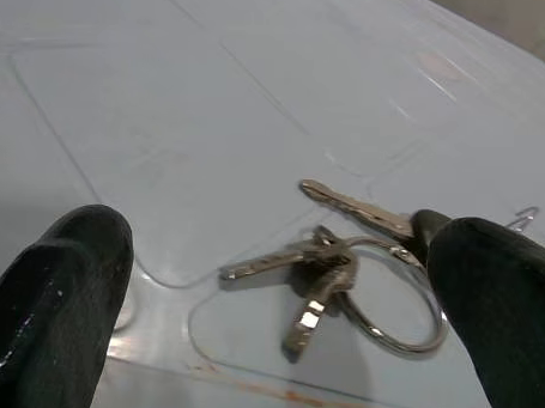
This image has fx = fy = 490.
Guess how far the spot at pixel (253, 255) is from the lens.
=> 14.5 cm
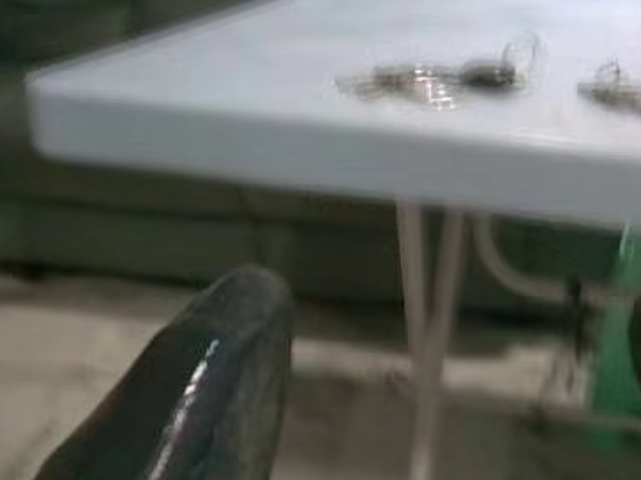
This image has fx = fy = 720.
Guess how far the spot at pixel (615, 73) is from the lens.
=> 46.2 cm
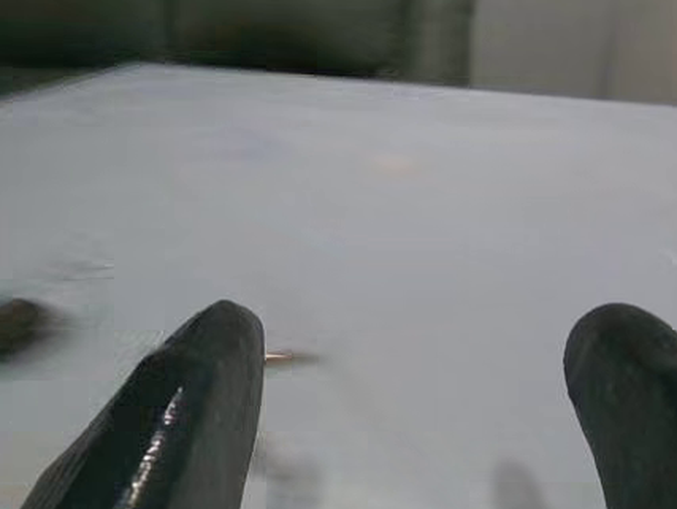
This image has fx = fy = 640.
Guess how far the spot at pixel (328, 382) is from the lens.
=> 22.9 cm
